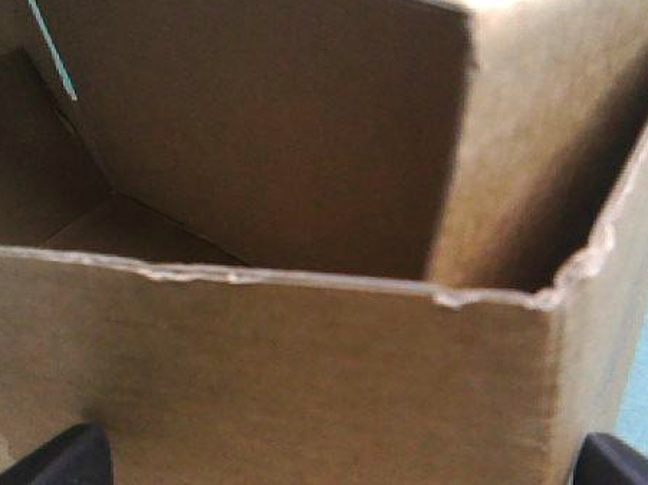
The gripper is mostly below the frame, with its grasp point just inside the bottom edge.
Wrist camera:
[request] For alignment with the box at (x=380, y=319), how should the TCP move sideways and vertically in the tool frame?
[1] right by 0 centimeters; down by 4 centimeters
[2] right by 0 centimeters; up by 4 centimeters
[reply] [2]
